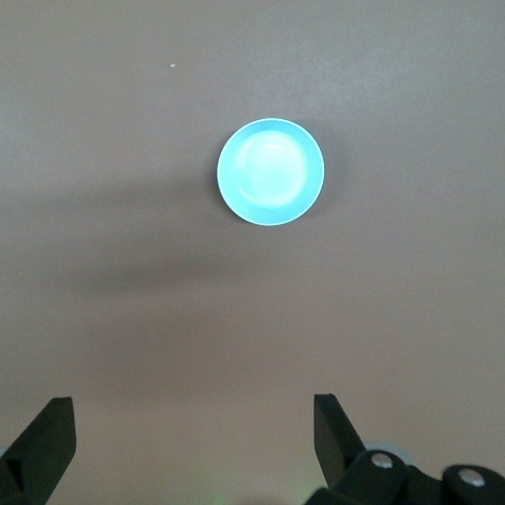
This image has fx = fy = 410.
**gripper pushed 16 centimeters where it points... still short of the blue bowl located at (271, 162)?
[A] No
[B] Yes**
[B] Yes

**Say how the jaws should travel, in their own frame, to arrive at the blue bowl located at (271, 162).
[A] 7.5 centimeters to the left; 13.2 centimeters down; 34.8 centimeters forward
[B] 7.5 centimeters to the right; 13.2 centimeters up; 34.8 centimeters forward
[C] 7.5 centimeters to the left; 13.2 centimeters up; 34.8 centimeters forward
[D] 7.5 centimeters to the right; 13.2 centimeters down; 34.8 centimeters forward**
[B] 7.5 centimeters to the right; 13.2 centimeters up; 34.8 centimeters forward

